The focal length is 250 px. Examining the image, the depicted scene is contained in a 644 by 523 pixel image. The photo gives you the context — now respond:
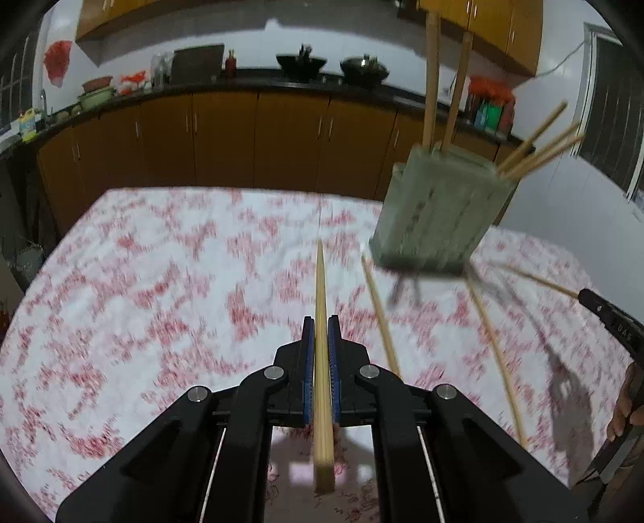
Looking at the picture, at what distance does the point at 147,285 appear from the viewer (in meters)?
0.21

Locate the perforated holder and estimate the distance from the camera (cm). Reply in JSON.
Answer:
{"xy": [436, 213], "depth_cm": 23.0}

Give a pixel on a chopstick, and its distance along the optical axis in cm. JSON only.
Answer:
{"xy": [321, 321], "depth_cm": 12.5}

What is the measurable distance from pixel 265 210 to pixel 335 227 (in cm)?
9.9

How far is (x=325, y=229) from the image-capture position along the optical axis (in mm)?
321

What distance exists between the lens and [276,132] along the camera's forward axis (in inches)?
47.38

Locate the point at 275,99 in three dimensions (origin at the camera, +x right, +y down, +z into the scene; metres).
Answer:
(-0.238, -0.839, 1.077)

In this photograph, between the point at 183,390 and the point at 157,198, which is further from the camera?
the point at 157,198

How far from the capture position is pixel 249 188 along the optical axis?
4.665 feet

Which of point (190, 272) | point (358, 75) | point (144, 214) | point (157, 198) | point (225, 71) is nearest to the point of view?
point (190, 272)

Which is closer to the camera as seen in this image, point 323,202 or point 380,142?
point 323,202

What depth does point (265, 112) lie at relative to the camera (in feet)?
3.68

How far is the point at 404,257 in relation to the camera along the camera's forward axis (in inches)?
10.75

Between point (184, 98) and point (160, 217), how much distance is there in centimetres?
120.7

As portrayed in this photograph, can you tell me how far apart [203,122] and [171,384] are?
1398mm

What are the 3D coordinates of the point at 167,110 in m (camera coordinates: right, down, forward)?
(-0.874, -0.858, 1.011)

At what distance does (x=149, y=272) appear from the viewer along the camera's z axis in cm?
21.9

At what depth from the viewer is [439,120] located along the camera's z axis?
116.6 centimetres

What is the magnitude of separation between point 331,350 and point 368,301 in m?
0.15
